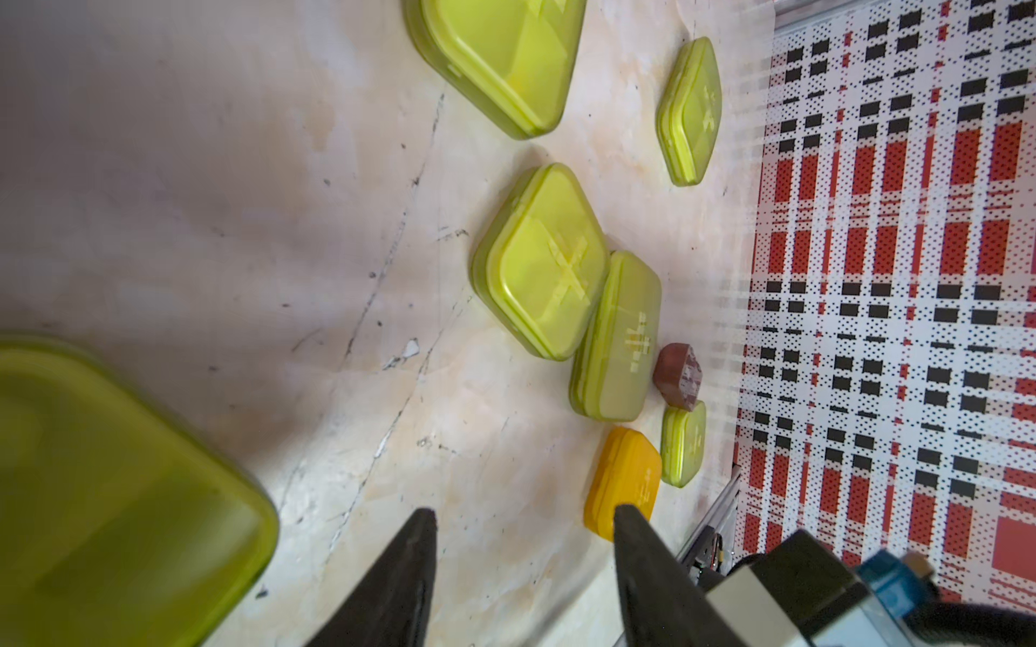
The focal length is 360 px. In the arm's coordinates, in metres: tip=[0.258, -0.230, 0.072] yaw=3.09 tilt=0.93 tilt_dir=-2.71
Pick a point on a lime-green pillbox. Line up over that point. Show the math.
Lime-green pillbox: pixel (113, 492)
Where the gripper would land: (395, 456)
Gap right in the picture ≈ -0.069 m
Gap up in the picture ≈ 0.022 m, after correcting for the viewing angle (in raw pixels, the point is below the landing spot)
Picture right, in the arm's axes = (cos(yaw), sin(yaw)) = (cos(3.09), sin(3.09)) = (-0.999, 0.052)
Picture up, in the arm's axes = (-sin(yaw), cos(yaw)) = (-0.052, -0.999)
Move = gap right * picture right + gap up * picture up = -0.069 * (-0.999, 0.052) + 0.022 * (-0.052, -0.999) = (0.068, -0.026) m
New position = tip + move = (0.258, -0.230) + (0.068, -0.026) = (0.326, -0.256) m
Distance to move = sqrt(0.068^2 + (-0.026)^2) = 0.073 m
Already lined up (within 0.02 m)? 0.073 >= 0.02, so no
